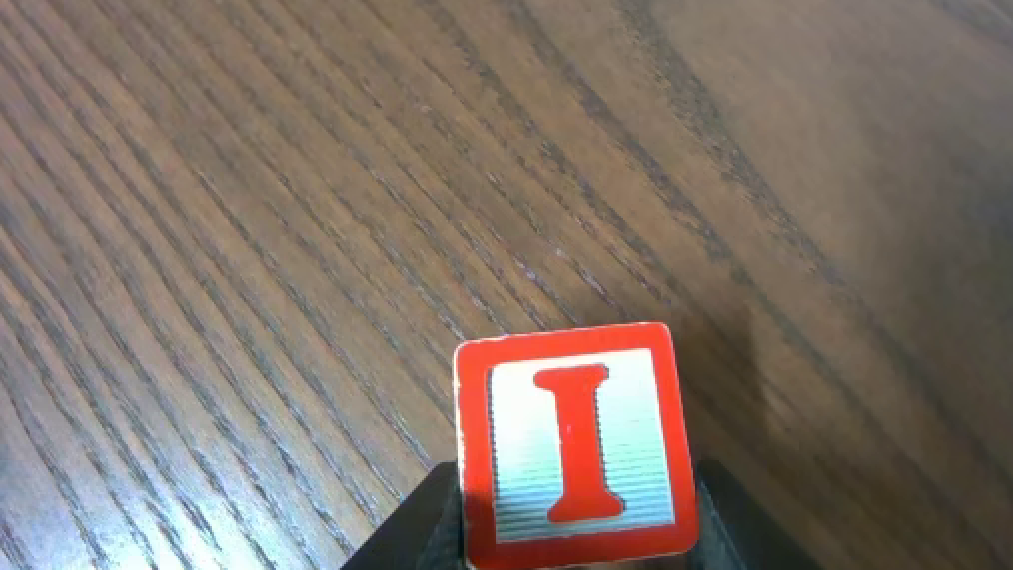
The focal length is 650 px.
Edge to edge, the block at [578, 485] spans 3.0 cm.
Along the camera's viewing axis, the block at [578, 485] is 8.5 cm out.
